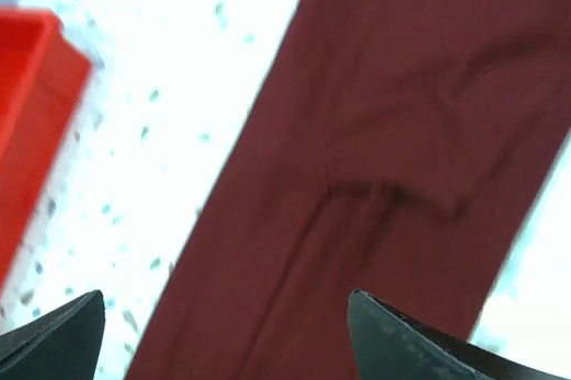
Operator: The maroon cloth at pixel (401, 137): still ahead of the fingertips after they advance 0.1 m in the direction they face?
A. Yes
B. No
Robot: A
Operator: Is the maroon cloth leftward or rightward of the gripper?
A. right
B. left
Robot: A
